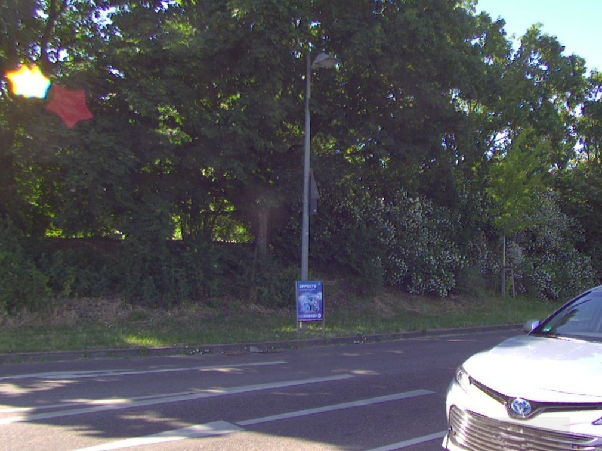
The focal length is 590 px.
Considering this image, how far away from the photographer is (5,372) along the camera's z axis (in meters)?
8.70

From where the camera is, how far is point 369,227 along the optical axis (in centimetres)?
2015

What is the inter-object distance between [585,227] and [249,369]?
2509 cm

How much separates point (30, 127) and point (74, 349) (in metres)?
4.36

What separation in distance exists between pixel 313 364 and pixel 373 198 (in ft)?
48.4

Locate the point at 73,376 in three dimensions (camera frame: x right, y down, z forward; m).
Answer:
(-3.24, 2.07, 8.39)

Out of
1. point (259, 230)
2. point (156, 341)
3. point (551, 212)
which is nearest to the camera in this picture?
point (156, 341)

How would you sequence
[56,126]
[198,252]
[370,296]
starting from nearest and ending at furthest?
1. [56,126]
2. [198,252]
3. [370,296]

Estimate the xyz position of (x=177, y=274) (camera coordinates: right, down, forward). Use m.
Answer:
(-3.01, 1.16, 14.58)

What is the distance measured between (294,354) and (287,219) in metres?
8.96

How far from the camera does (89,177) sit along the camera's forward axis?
1213 cm

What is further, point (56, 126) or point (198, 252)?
point (198, 252)

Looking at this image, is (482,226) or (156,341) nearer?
(156,341)

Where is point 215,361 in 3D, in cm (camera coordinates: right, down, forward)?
(-142, 220, 984)

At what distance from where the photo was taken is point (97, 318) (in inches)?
514

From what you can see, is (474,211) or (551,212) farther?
(551,212)

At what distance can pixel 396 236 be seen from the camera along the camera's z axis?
21.1 metres

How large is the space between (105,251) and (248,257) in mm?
3942

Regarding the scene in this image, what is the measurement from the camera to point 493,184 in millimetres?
26243

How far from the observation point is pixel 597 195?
28.6 meters

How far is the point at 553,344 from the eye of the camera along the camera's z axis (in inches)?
177

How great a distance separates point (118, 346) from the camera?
1076 centimetres

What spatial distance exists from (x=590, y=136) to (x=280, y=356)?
2355 cm
